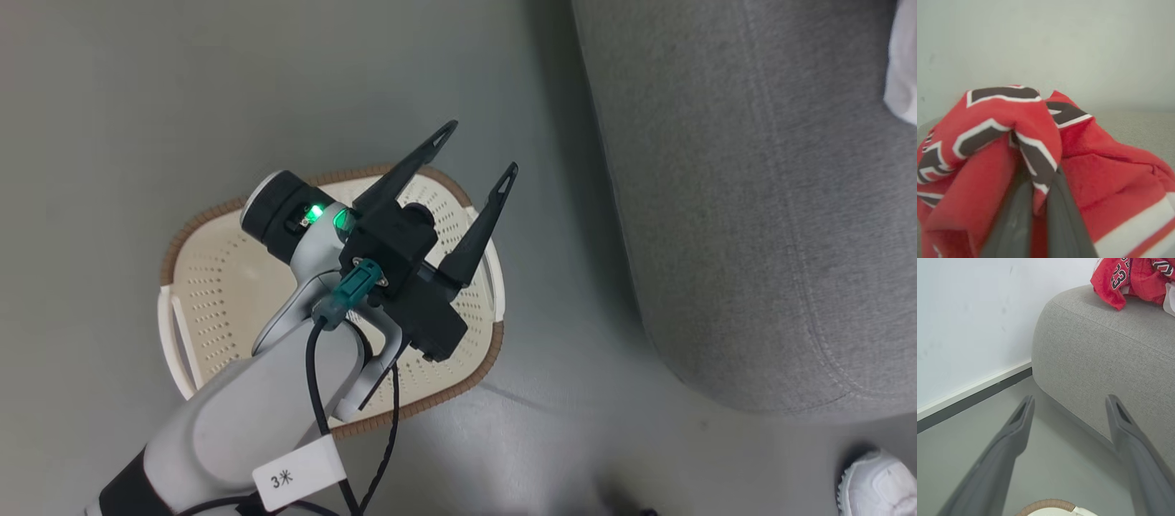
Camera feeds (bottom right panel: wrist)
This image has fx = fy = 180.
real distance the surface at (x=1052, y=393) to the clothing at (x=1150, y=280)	30.2 centimeters.
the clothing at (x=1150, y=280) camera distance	27.5 centimeters.
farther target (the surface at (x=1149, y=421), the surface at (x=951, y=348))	The surface at (x=951, y=348).
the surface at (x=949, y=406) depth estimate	50.8 centimeters.
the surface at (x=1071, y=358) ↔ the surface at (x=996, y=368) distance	28.5 centimeters.
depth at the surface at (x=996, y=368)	56.4 centimeters.
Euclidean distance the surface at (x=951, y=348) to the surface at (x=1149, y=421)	45.4 centimeters.
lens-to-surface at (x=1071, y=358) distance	36.1 centimeters.
